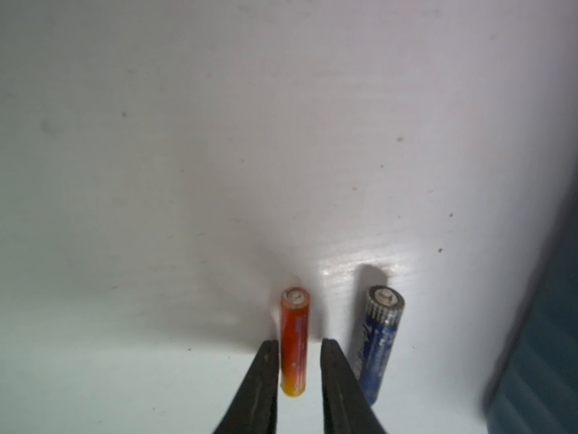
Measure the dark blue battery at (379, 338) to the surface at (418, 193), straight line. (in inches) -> Approx. 2 in
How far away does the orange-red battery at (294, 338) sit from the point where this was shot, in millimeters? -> Approx. 87 mm
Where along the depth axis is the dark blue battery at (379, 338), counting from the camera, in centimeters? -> Approx. 9 cm
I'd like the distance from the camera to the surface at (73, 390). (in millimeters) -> Approx. 97 mm
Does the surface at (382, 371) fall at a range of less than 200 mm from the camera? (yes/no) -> Yes
